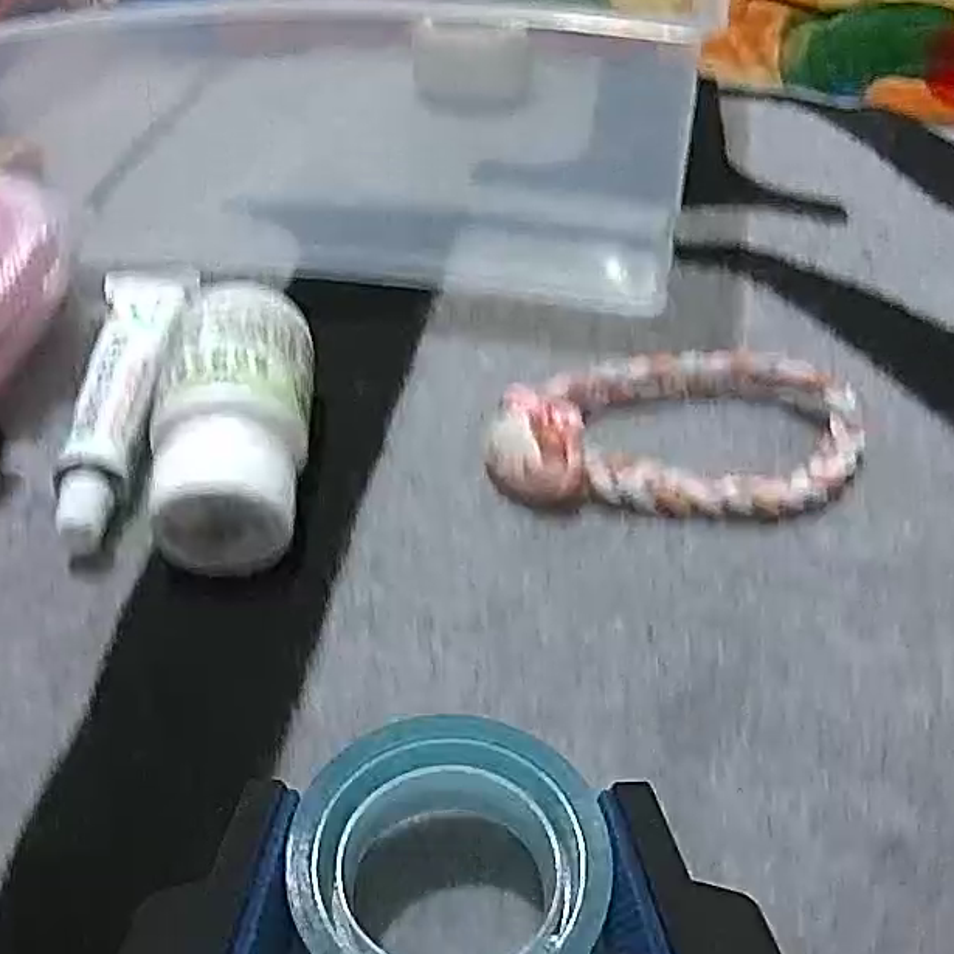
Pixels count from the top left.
Measure the width of the white bottle @ (x=238, y=369) from the image.
2.8cm
What's the depth to the translucent blue tape roll @ (x=419, y=768)?
11.2cm
Depth reading at the white bottle @ (x=238, y=369)?
16.3cm
How far is the white toothpaste tube @ (x=109, y=425) from me, looking through this camera?
17.9cm
